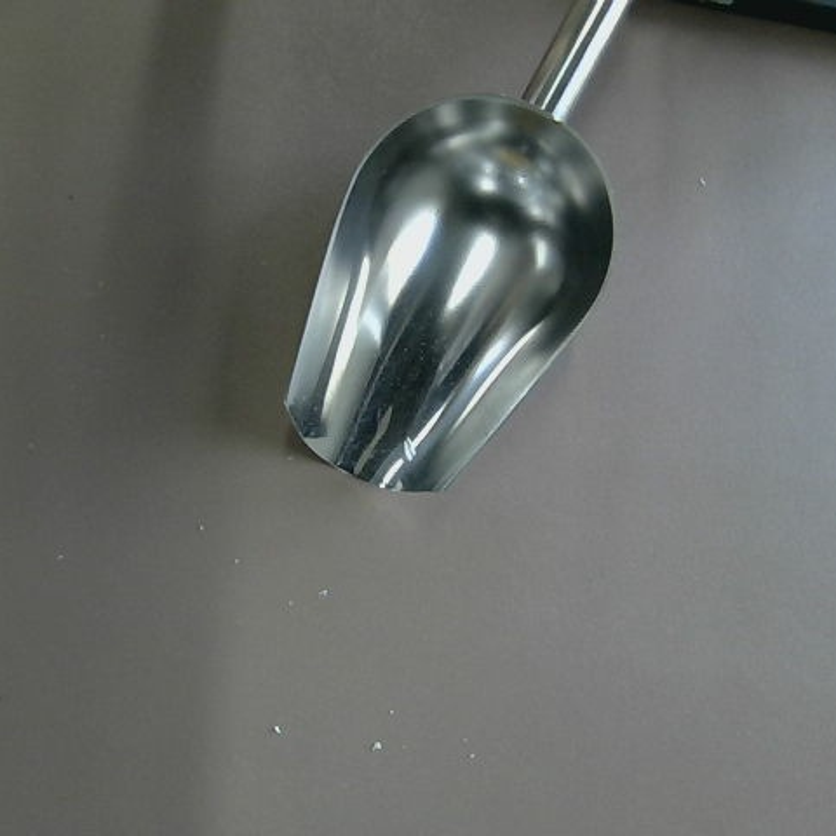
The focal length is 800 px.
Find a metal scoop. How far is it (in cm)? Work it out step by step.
Position in the image: (450, 357)
Edge pixels: (345, 194), (607, 276)
Size in pixels = sqrt((607 - 345)^2 + (276 - 194)^2) = 275 px
Real size ≈ 9.8 cm
Distance from the camera = focal length * real size / size in pixels = 800 * 9.8 / 275 = 28.5 cm
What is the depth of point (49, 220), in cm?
31.1
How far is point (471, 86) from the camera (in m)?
0.326
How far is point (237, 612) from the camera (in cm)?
31.2
